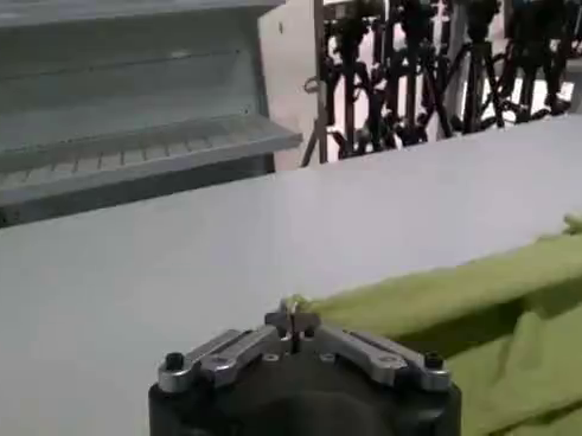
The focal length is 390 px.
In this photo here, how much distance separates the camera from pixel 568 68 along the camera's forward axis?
157.6cm

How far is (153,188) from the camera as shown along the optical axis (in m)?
1.32

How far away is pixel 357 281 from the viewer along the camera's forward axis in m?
0.35

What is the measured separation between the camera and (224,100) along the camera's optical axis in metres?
1.34

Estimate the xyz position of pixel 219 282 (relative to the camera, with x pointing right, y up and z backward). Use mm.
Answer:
(-66, -60, -359)

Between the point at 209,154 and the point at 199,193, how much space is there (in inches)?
18.76

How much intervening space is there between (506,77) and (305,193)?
1.24m

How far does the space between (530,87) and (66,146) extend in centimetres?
167.9

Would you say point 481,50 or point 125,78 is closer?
point 125,78

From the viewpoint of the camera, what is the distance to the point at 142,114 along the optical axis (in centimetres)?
125.7

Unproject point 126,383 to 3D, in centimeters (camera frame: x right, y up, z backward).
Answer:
(-11.2, -11.2, -25.6)

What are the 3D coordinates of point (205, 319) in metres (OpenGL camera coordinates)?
(-0.070, -0.082, -0.313)

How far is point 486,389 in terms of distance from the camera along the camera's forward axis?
0.24 metres

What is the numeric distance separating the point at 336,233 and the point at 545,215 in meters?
0.23

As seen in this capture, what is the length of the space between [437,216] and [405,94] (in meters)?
1.07

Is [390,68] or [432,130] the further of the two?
[432,130]

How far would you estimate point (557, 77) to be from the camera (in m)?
1.47

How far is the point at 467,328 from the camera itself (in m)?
0.29

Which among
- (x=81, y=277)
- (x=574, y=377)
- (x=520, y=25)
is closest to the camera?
(x=574, y=377)

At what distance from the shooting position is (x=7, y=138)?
1127mm

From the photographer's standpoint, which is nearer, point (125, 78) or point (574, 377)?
point (574, 377)

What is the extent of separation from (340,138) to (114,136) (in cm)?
77.4

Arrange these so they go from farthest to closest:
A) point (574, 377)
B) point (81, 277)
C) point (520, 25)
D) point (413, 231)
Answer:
1. point (520, 25)
2. point (413, 231)
3. point (81, 277)
4. point (574, 377)
